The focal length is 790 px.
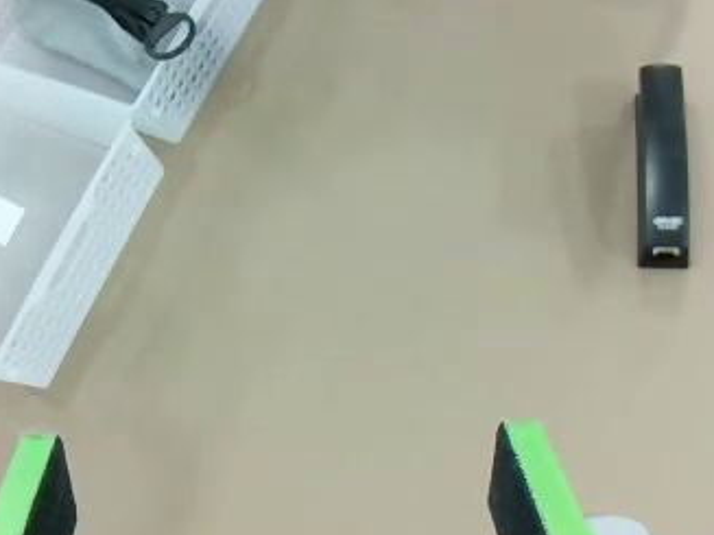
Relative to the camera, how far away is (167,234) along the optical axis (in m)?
0.572

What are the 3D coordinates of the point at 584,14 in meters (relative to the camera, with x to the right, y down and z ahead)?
(0.165, -0.177, 0.532)

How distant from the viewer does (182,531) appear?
1.615 ft

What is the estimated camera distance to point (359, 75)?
57.0 cm

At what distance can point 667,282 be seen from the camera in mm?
458

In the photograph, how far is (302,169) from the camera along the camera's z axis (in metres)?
0.558

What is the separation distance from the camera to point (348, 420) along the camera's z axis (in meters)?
0.488

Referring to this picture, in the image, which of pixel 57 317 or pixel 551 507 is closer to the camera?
pixel 551 507

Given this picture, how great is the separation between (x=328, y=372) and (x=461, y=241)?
4.67 inches

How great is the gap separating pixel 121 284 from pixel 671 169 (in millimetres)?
388

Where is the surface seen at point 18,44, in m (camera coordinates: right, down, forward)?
(-0.326, -0.215, 0.698)

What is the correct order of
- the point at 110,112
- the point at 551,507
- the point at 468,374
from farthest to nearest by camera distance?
the point at 110,112 → the point at 468,374 → the point at 551,507

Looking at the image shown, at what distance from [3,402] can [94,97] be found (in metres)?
0.247

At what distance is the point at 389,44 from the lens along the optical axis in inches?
22.48

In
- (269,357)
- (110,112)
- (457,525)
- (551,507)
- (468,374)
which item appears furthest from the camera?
(110,112)

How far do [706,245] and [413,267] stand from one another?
0.186 meters

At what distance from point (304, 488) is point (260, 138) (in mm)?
254

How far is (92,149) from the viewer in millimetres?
620

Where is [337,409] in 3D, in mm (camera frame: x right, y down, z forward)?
(-11, 89, 492)

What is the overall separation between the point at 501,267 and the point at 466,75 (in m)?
0.145

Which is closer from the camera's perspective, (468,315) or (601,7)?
(468,315)

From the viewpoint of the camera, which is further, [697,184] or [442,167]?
[442,167]

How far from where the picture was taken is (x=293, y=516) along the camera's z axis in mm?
476
